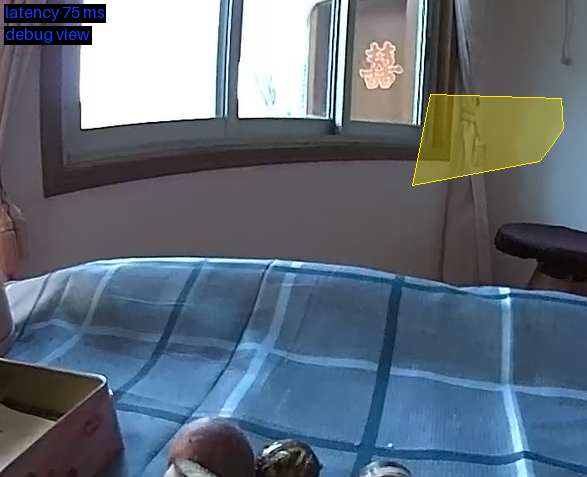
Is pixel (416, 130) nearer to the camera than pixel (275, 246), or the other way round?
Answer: pixel (275, 246)
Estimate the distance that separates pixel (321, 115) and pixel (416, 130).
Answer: about 1.9 ft
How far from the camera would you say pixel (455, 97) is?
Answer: about 7.9 ft
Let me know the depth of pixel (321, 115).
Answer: about 6.6 ft
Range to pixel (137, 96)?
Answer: about 4.8 ft
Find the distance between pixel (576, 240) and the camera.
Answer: about 6.7 ft
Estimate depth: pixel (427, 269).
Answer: about 8.2 ft
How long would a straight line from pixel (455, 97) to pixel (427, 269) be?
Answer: about 2.9 ft
